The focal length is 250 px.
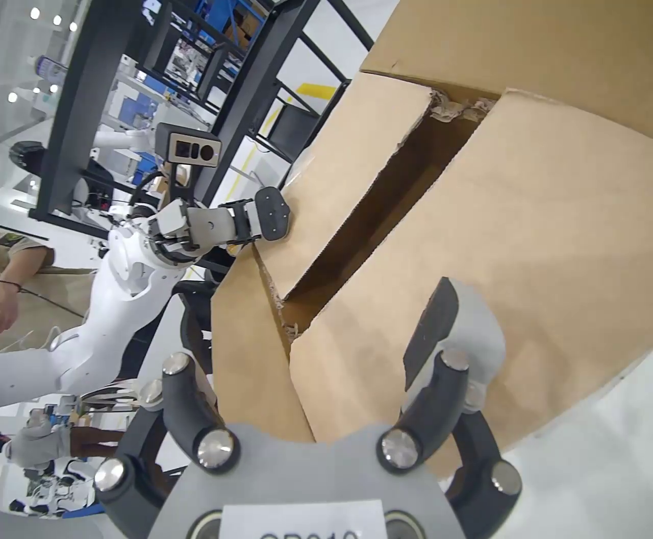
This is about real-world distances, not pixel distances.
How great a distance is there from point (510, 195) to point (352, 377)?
5.34 inches

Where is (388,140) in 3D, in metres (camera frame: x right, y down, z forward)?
(0.055, -0.100, 0.188)

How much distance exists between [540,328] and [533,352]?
0.010m

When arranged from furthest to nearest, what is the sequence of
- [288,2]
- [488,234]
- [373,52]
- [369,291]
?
1. [288,2]
2. [373,52]
3. [369,291]
4. [488,234]

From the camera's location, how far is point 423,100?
0.171 metres

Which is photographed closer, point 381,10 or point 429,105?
point 429,105

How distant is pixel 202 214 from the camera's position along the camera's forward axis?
267 mm

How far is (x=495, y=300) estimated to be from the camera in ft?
0.363

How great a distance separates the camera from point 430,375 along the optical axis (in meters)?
0.071

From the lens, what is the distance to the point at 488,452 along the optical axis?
68 mm

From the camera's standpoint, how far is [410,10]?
201 mm

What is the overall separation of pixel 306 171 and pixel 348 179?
3.02 inches

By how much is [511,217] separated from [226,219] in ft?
0.870

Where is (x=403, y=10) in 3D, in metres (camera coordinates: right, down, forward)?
(0.080, -0.240, 0.208)

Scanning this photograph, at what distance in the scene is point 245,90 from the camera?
673 mm

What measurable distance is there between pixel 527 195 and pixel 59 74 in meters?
0.771

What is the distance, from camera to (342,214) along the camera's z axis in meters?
0.215

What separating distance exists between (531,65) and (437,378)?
171 mm

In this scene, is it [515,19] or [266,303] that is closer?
[515,19]

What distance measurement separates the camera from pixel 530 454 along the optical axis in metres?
0.198

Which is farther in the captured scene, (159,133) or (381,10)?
(381,10)

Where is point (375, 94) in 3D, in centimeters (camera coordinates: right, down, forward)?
(5.2, -15.6, 21.2)

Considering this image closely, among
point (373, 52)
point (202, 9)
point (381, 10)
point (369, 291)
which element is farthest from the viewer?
point (202, 9)
